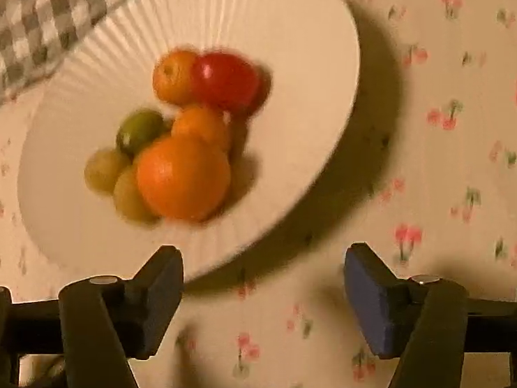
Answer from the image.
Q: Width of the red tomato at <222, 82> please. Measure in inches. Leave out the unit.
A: 1.5
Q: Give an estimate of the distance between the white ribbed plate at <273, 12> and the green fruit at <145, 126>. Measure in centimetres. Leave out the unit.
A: 9.6
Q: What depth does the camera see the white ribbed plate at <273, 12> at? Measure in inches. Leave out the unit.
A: 11.4
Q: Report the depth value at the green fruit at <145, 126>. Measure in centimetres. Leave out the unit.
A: 28.3
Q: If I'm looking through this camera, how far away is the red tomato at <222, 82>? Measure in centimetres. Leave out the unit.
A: 26.5
